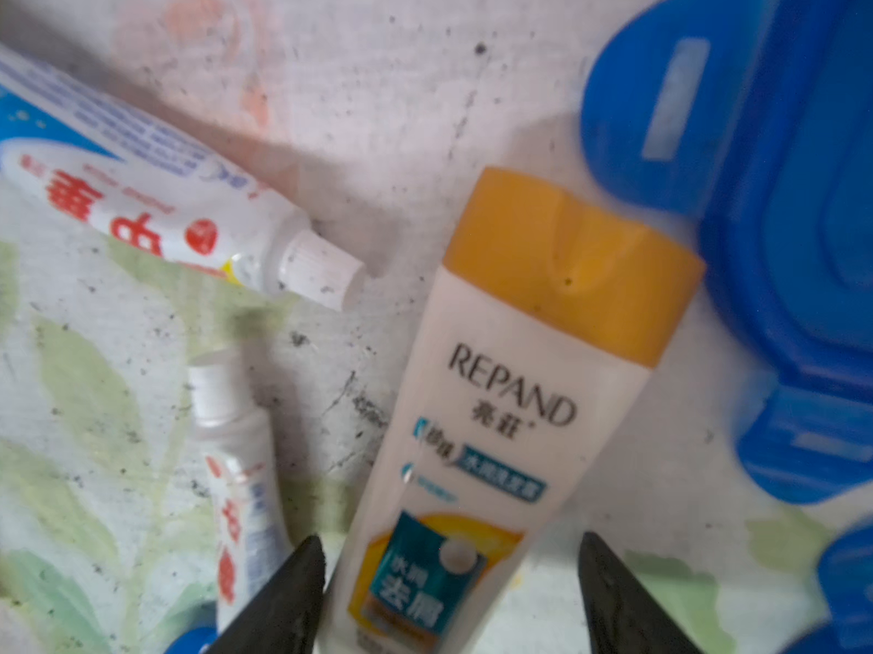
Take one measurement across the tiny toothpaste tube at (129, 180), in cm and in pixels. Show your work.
True size ≈ 2.4 cm
Edges: (103, 233), (160, 120)
Apparent size = √((160 - 103)² + (233 - 120)²) = 127 px
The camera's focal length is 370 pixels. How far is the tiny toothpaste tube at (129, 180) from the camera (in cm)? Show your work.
Depth = focal length · true size / apparent size = 370 · 2.4 / 127 = 7.0 cm
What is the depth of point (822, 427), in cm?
7.7
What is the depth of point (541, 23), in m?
0.069
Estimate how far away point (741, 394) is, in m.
0.083
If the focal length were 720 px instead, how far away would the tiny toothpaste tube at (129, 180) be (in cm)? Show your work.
Depth = focal length · true size / apparent size = 720 · 2.4 / 127 = 13.6 cm
